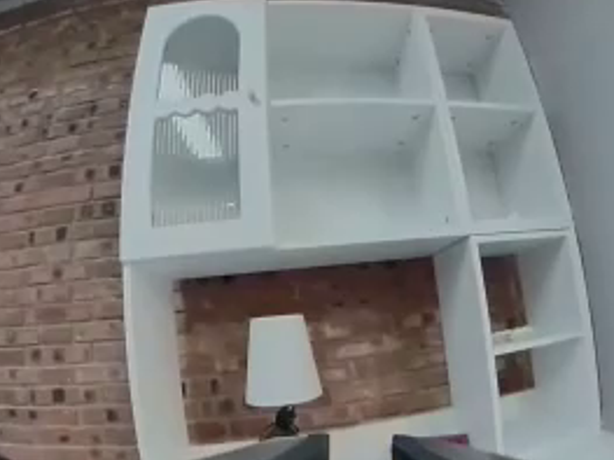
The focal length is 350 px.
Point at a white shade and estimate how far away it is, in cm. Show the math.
Position in the image: (278, 356)
Edges: (283, 316), (283, 405)
Size in pixels = 405 − 316 = 89 px
True size ≈ 17.5 cm
Depth = focal length × true size ÷ size in pixels = 350 × 17.5 ÷ 89 = 68.8 cm
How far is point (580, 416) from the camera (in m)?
0.761
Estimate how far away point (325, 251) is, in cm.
74.2
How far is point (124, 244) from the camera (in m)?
0.599
